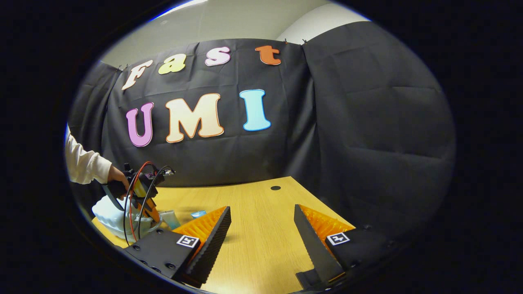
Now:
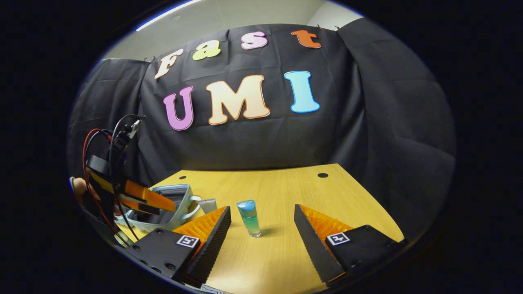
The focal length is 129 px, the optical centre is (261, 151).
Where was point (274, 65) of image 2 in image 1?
[232, 83]
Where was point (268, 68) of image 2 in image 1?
[225, 86]
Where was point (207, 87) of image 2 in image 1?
[167, 104]
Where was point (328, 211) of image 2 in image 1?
[281, 221]
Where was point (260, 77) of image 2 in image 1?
[217, 96]
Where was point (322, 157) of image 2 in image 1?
[274, 172]
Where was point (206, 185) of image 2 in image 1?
[167, 200]
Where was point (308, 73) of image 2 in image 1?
[262, 91]
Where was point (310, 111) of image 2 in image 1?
[261, 129]
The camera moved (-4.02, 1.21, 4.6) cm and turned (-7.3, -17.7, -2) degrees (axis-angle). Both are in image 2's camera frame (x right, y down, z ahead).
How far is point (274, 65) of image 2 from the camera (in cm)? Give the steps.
Match in image 1: (232, 83)
Lens distortion: too large to triangulate
Depth ≈ 63.7 cm
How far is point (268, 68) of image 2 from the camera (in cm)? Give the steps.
Match in image 1: (225, 86)
Lens distortion: too large to triangulate
Depth ≈ 64.7 cm
